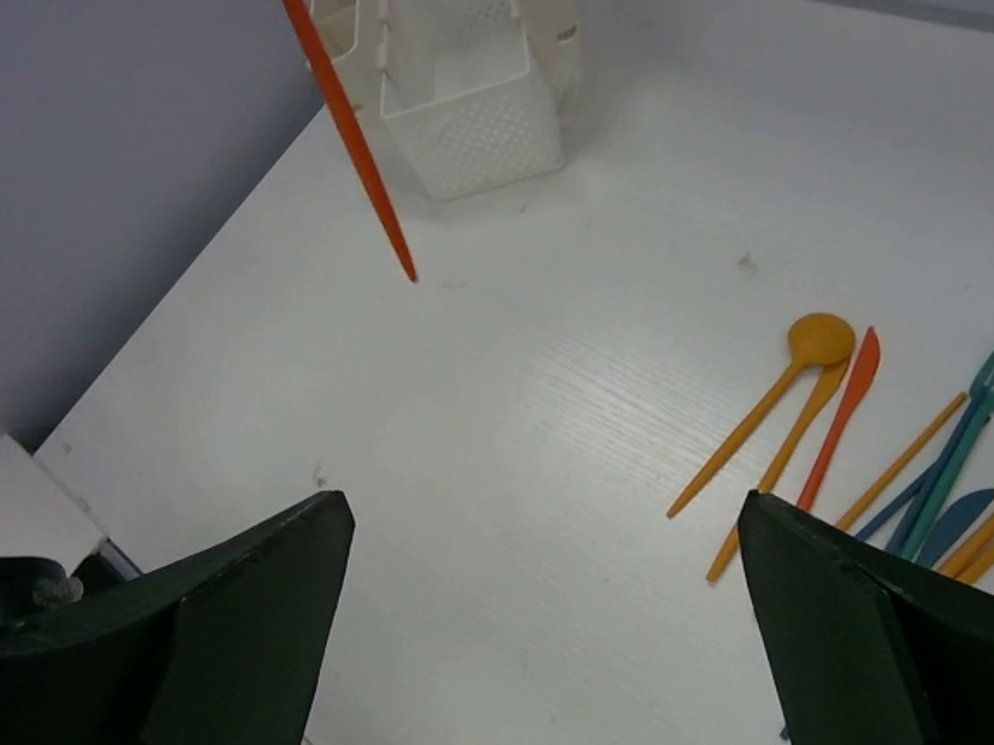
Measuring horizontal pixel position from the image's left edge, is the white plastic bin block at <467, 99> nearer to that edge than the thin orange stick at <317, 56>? no
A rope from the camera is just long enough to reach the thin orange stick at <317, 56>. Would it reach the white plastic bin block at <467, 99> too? no
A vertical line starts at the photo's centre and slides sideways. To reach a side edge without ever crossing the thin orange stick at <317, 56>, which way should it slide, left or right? right
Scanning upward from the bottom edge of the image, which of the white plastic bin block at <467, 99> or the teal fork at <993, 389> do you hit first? the teal fork
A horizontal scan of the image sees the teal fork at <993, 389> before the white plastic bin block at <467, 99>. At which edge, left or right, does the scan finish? left
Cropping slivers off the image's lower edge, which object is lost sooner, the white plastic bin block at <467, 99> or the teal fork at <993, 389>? the teal fork
